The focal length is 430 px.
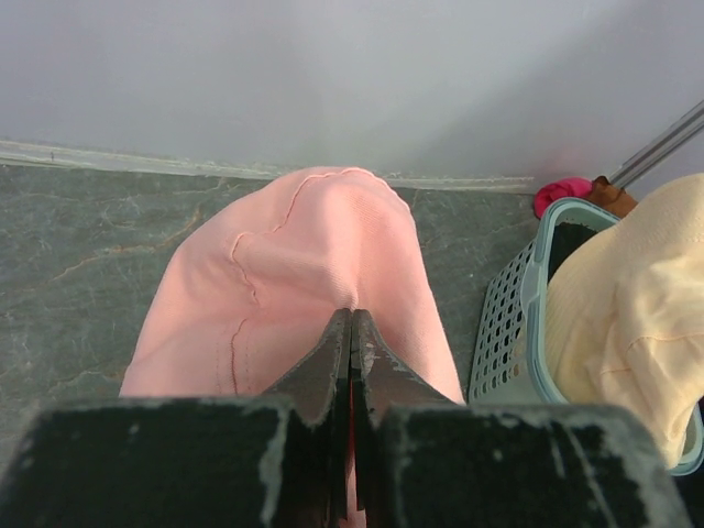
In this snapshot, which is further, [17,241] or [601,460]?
[17,241]

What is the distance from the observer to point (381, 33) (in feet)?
1.484

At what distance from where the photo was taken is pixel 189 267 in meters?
0.168

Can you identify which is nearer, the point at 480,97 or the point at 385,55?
the point at 385,55

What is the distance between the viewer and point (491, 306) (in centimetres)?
58.9

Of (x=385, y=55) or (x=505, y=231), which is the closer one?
(x=385, y=55)

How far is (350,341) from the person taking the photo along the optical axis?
0.375 feet

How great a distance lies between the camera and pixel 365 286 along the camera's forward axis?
5.87 inches

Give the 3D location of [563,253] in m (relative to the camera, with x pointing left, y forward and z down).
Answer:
(-0.230, 0.478, -0.011)

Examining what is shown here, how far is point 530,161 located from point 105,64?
0.629 meters

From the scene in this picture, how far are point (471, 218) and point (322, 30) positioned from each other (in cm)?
38.8

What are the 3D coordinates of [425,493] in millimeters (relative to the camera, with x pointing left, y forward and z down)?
(-5, 30, 16)

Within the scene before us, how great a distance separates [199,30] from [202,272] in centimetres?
35.6

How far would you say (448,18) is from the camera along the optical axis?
45.1 centimetres

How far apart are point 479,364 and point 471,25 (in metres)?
0.402

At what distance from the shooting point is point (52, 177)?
1.679ft

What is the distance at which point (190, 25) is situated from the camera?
412 millimetres
